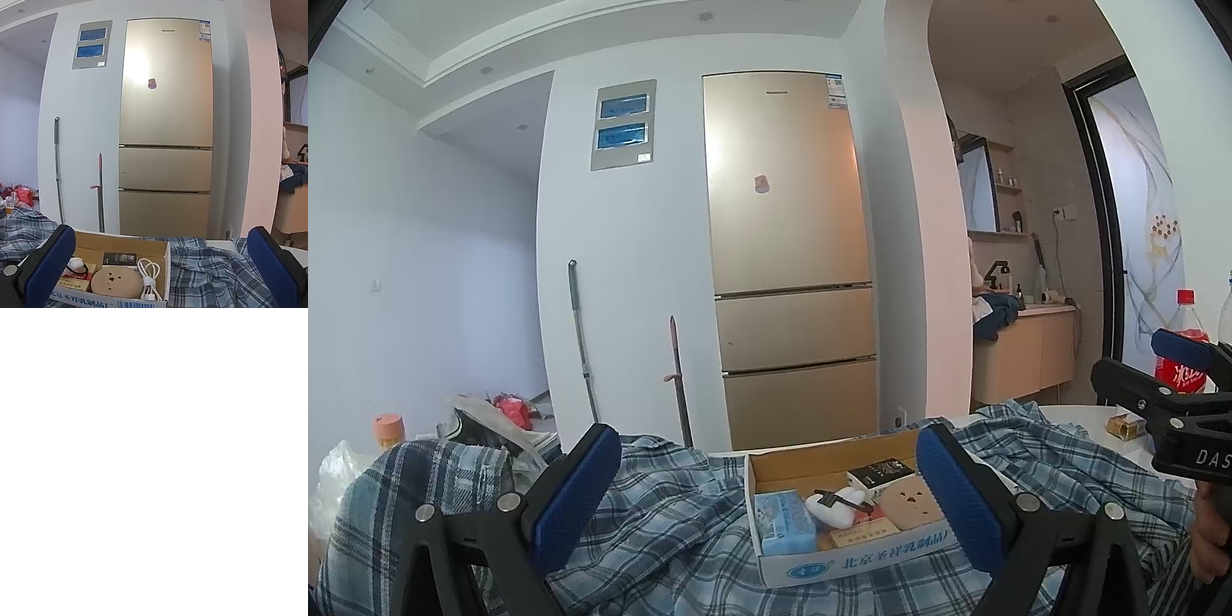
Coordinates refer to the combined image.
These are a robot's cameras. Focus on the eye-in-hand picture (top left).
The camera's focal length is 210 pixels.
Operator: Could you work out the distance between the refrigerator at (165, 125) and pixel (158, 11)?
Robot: About 129.1 centimeters.
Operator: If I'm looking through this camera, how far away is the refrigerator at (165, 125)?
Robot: About 111.7 centimeters.
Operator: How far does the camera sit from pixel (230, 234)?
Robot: About 136.4 centimeters.
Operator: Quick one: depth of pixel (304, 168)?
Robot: About 111.0 centimeters.
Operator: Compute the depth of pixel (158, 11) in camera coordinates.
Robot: About 159.8 centimeters.
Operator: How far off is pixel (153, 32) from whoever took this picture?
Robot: About 109.9 centimeters.
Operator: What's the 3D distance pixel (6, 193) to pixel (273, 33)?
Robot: About 348.5 centimeters.
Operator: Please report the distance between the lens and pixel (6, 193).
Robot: About 232.5 centimeters.
